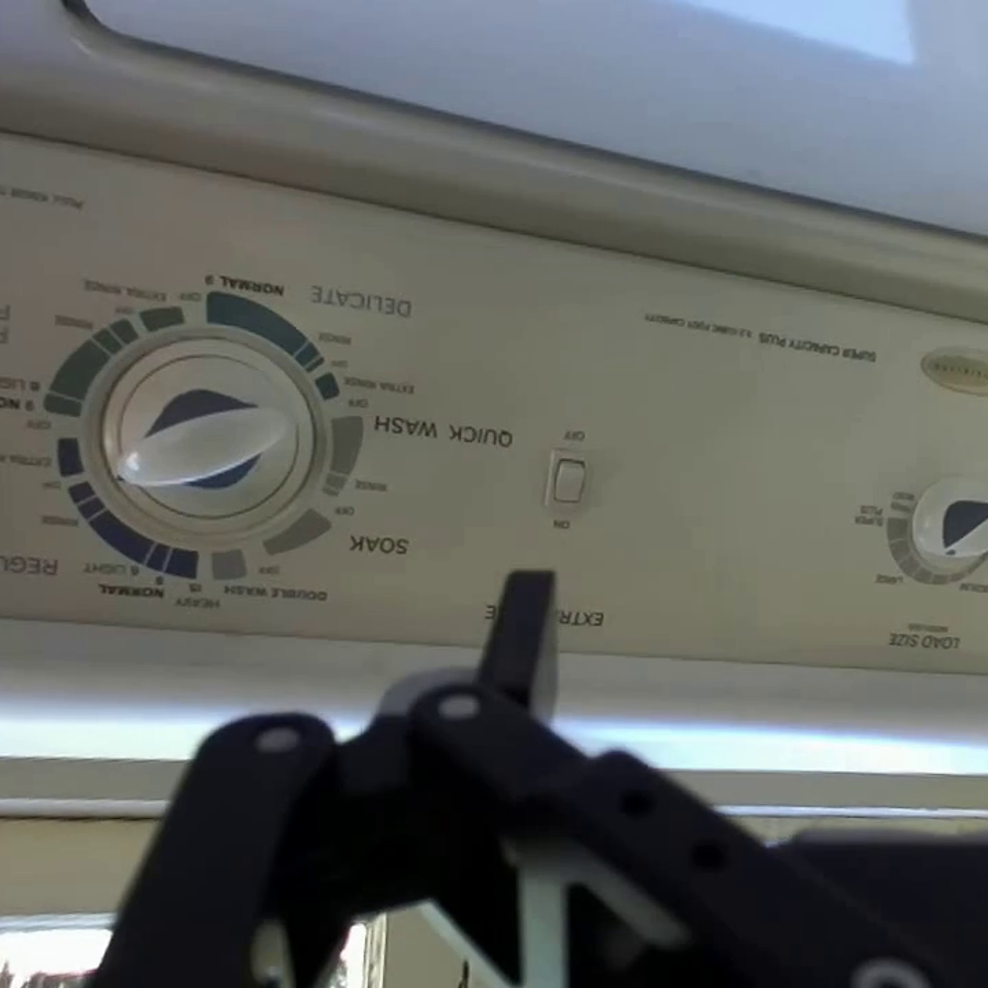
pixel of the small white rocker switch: (570, 482)
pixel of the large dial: (207, 438)
